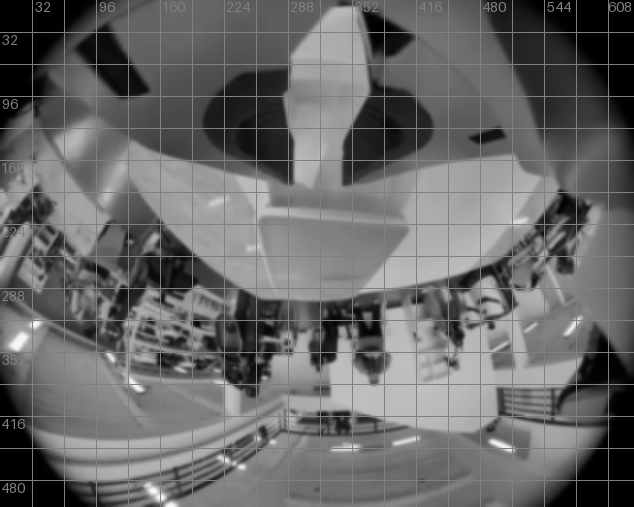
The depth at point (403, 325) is 293 cm.
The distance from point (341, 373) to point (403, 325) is 172 cm.
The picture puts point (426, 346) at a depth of 251 cm.
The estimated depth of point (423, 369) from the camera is 226 cm.
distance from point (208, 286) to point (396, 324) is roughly 388 cm
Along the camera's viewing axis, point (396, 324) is 299 cm out.
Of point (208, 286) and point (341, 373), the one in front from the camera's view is point (208, 286).
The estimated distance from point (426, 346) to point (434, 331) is 38 cm.
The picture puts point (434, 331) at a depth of 262 cm.
